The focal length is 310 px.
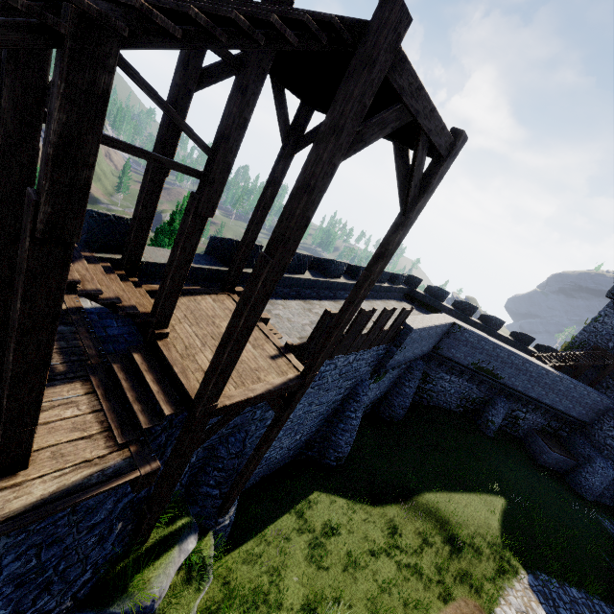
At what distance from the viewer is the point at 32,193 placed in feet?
8.29

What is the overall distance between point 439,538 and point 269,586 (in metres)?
9.08

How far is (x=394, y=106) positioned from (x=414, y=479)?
19.5 metres

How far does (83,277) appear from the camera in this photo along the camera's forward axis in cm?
508

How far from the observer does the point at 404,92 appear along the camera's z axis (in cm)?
387

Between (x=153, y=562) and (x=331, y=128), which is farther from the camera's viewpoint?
(x=153, y=562)

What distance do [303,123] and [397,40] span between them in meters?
4.87

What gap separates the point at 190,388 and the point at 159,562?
4.66 meters

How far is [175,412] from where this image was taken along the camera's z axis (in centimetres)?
531

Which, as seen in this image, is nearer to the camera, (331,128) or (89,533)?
(331,128)

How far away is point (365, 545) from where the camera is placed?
43.7 ft

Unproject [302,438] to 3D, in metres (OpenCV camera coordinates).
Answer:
(-0.22, 6.64, 15.45)

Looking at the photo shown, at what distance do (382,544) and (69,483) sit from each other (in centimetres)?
1418

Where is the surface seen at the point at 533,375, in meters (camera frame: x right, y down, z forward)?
(17.29, 5.23, 23.39)

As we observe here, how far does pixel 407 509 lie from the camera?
1605 cm

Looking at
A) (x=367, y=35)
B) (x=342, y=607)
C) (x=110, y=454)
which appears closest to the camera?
(x=367, y=35)

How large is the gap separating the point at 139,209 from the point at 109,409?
393cm

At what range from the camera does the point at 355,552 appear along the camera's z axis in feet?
41.1

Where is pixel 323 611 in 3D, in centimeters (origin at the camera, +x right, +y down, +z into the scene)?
(56, 1010, 1018)

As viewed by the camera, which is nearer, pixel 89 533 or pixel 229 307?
pixel 89 533

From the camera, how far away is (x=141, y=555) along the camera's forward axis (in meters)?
6.57

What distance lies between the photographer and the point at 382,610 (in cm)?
1094

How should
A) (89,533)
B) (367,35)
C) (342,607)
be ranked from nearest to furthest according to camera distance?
(367,35) < (89,533) < (342,607)
